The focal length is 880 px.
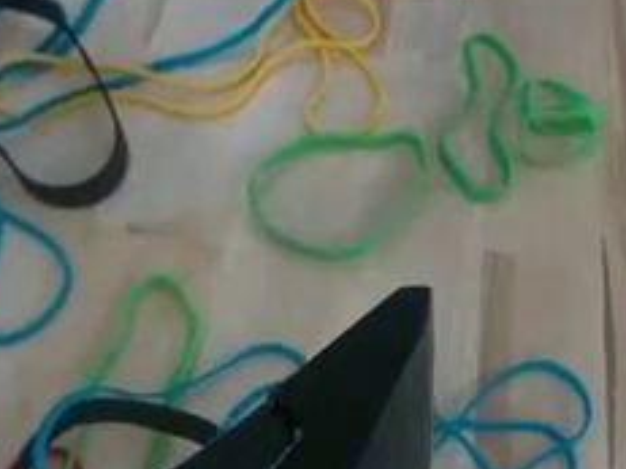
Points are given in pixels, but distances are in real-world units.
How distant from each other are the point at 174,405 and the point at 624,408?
0.142 metres

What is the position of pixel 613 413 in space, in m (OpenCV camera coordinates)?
(0.099, 0.059, 0.280)

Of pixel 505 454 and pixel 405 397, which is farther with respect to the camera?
pixel 505 454

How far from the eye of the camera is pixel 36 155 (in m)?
0.316

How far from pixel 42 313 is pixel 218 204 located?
64mm

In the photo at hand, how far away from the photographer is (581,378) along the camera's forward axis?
28.6cm

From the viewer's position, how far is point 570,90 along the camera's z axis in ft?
1.127

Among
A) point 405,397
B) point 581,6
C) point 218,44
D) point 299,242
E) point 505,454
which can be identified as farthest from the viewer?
point 581,6

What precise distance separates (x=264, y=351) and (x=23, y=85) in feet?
0.429

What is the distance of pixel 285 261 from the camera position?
30.1 centimetres

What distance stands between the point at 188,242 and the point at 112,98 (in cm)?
6.5

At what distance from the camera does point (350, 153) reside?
12.76 inches

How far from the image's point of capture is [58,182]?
12.25 inches

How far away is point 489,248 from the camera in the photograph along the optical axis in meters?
0.308

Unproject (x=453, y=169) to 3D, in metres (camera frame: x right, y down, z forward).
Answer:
(0.053, -0.024, 0.323)

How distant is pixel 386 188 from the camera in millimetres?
317

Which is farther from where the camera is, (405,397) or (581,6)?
(581,6)

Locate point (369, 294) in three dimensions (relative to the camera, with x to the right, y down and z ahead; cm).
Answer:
(2.0, 2.0, 29.7)

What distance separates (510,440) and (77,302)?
141 millimetres

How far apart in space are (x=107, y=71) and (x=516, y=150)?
0.153 metres

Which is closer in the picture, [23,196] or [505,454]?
[505,454]

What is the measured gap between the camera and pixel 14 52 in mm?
336

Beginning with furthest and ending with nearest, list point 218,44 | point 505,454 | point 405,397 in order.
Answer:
point 218,44
point 505,454
point 405,397
